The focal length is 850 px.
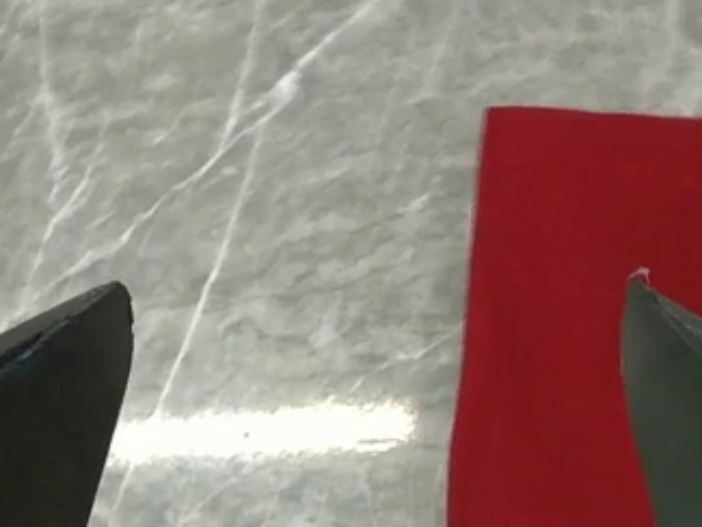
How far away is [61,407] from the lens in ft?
0.41

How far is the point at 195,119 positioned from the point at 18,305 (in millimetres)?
138

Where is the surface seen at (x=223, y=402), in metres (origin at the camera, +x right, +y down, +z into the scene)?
(-0.060, 0.066, 0.416)

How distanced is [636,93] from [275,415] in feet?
0.75

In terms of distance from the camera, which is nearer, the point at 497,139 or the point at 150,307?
the point at 497,139

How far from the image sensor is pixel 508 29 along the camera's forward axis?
1.392 ft

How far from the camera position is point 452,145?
1.365 ft

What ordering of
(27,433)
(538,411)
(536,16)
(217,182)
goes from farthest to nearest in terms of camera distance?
(217,182) > (536,16) > (538,411) > (27,433)

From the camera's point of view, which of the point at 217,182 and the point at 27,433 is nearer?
the point at 27,433

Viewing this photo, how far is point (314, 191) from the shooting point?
1.419 ft

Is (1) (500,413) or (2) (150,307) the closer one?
(1) (500,413)

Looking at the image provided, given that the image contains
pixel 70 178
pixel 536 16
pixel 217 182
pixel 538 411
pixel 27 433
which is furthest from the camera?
pixel 70 178

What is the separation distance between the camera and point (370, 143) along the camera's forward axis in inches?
16.95

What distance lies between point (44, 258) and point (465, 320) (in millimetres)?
240

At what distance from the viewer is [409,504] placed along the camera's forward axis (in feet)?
1.23

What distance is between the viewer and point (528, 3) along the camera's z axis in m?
0.43

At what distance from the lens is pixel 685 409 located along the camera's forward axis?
4.50 inches

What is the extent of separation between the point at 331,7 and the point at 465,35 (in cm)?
8.0

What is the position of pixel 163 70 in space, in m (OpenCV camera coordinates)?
(-0.107, -0.111, 0.485)

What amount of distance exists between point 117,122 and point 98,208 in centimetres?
5.2

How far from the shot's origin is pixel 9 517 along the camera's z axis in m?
0.11

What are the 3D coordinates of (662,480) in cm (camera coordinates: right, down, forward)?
(4.6, 3.2, 12.6)

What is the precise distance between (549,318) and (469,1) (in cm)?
18.0
